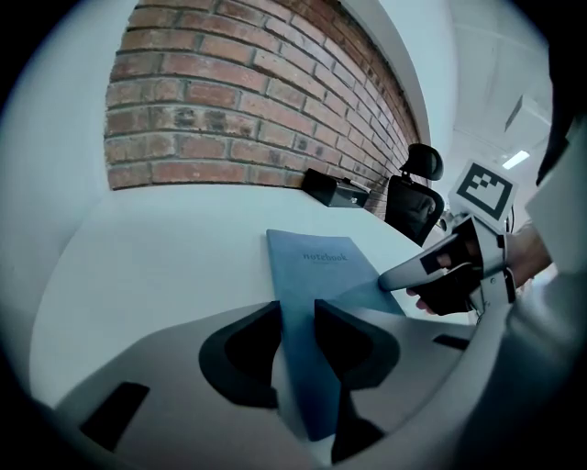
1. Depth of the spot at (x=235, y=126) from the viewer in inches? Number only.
10.3
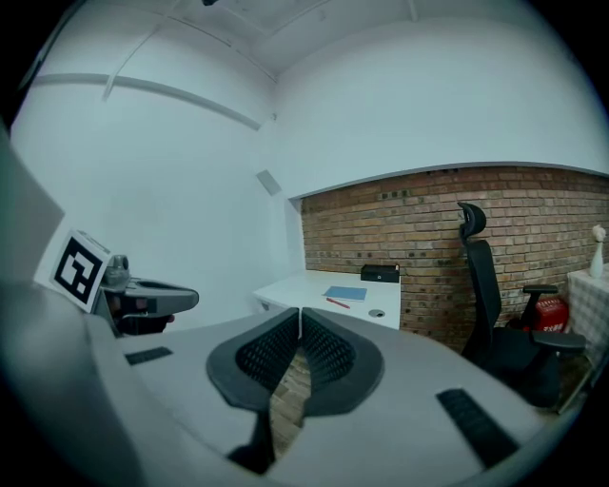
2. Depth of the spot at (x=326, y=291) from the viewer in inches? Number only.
31.0
